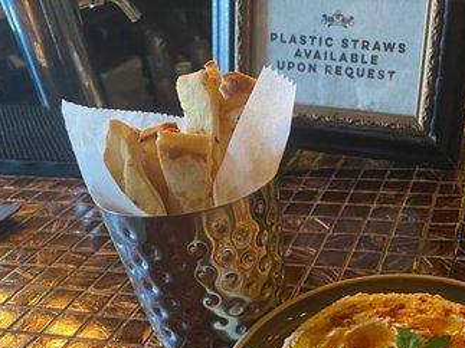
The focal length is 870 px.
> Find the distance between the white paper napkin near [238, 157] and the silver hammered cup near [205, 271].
Approx. 7.0 cm.
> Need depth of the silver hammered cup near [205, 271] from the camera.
Approx. 51.6 cm.
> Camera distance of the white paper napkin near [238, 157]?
Approx. 51.3 cm.
